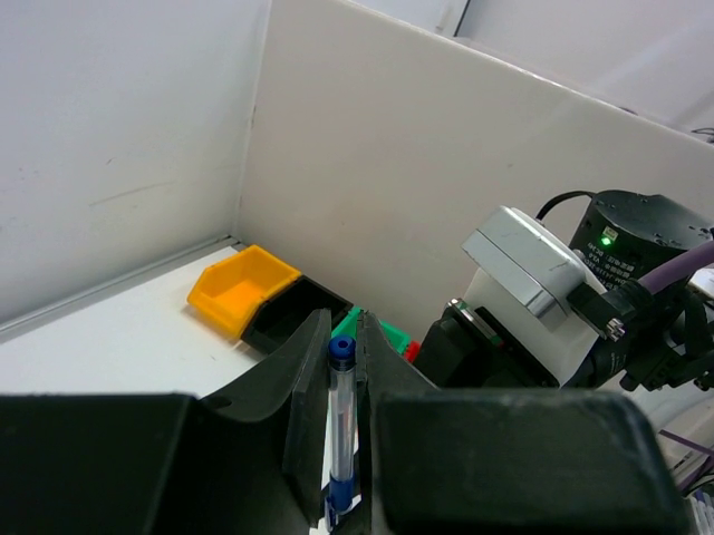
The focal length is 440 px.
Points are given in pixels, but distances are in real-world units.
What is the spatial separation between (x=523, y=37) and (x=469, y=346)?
78.23 inches

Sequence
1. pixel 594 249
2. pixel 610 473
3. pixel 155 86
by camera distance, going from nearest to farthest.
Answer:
pixel 610 473 < pixel 594 249 < pixel 155 86

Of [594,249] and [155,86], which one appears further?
[155,86]

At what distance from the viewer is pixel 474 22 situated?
73.04 inches

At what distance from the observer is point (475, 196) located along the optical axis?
2.633 ft

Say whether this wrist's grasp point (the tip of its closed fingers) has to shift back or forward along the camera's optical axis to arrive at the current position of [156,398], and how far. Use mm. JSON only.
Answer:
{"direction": "back", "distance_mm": 115}

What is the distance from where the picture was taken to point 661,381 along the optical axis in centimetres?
26.6

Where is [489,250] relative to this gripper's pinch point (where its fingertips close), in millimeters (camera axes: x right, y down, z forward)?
(56, -25, 18)

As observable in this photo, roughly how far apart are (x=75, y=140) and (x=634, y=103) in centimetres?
190.8

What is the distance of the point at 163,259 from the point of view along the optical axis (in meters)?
0.907

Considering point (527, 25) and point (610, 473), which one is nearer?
point (610, 473)

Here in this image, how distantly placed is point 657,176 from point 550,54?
1.374 metres

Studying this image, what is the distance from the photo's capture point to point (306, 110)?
88.4cm

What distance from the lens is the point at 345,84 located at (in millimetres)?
829

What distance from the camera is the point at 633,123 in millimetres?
651

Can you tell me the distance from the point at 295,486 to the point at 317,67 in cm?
88.5

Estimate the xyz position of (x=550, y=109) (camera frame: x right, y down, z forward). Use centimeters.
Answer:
(30.2, -25.2, 69.2)

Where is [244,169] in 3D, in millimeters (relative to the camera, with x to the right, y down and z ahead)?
(-269, -226, 1007)

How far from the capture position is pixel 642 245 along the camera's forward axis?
0.199 m

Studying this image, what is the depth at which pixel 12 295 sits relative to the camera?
660 millimetres

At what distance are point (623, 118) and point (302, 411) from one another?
2.472 ft

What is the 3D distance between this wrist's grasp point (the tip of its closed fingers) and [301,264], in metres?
0.902

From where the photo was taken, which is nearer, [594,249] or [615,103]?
[594,249]

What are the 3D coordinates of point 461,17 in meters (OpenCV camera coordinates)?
(0.418, -1.049, 1.813)

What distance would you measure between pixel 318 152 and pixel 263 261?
0.831 feet

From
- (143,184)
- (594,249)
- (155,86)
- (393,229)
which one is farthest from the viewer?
(393,229)

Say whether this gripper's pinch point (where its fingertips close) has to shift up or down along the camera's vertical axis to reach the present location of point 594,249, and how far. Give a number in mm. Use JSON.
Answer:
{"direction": "up", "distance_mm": 28}
